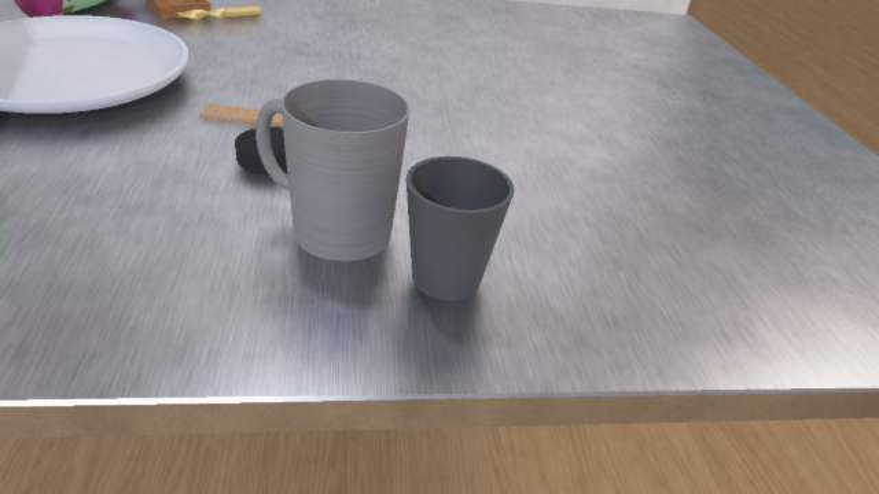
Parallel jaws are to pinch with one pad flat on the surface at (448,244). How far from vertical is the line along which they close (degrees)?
82

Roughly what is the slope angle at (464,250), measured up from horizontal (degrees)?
82

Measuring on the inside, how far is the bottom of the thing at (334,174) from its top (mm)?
100

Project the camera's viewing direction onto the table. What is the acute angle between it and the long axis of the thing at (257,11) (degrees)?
53

